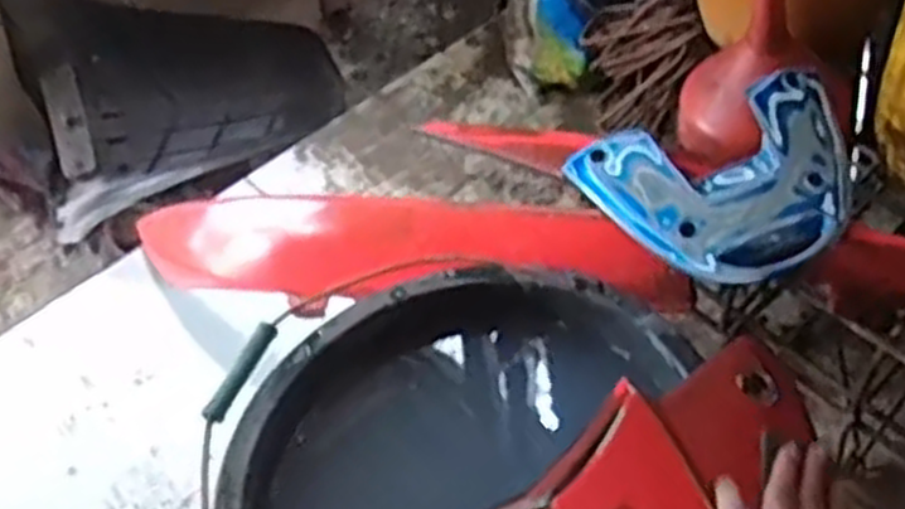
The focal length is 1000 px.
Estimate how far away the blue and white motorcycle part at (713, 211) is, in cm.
74.1
